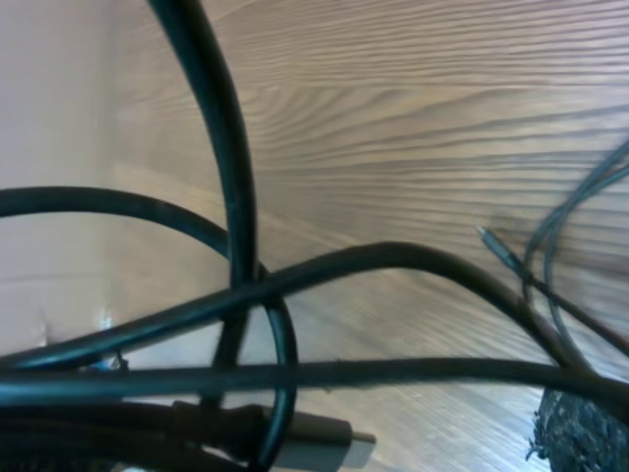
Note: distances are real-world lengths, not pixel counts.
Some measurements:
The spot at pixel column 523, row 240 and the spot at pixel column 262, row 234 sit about 27 cm from each other.
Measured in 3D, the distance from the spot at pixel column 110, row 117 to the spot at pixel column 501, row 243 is 77 cm.
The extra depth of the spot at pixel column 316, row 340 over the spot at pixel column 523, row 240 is 15 cm.
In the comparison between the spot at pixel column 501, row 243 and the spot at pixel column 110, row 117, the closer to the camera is the spot at pixel column 501, row 243.
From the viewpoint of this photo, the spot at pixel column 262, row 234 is 45 cm away.
